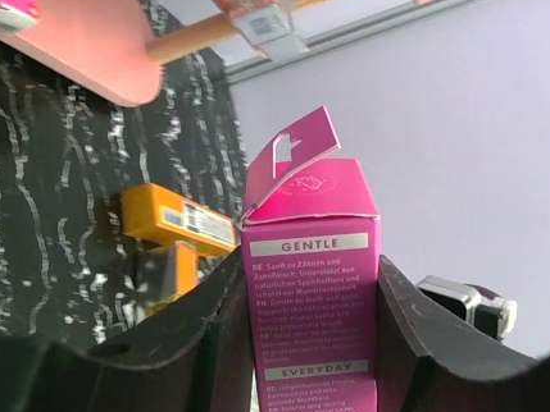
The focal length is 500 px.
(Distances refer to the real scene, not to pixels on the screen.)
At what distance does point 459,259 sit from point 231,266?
0.792 metres

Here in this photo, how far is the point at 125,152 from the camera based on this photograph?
572 mm

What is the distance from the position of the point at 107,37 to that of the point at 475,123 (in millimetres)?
617

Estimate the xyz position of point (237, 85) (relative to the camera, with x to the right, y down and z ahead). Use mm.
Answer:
(-73, -244, 1016)

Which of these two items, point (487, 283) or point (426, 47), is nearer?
point (487, 283)

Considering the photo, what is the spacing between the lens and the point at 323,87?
0.959m

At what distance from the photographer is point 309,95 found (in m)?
0.967

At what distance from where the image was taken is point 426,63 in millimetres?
895

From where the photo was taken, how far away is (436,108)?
0.880 metres

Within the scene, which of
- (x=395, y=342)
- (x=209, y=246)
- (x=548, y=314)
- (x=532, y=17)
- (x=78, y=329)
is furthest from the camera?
(x=532, y=17)

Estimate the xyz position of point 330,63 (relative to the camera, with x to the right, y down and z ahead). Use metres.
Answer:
(0.108, -0.277, 0.959)

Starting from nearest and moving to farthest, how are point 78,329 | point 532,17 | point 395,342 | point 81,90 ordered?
point 395,342
point 78,329
point 81,90
point 532,17

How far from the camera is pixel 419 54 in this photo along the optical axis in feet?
2.958

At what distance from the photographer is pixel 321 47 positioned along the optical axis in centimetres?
95.4

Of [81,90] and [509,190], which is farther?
[509,190]

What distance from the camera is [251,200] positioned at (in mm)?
118

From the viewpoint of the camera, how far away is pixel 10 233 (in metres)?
0.397

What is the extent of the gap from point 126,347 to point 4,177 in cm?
38.2

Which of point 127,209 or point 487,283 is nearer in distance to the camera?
point 127,209

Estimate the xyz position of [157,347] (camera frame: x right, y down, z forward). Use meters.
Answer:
(-0.017, 0.021, 0.077)

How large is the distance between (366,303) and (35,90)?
1.435 ft

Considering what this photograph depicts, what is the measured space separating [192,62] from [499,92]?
0.531 metres

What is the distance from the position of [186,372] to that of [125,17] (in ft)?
1.969
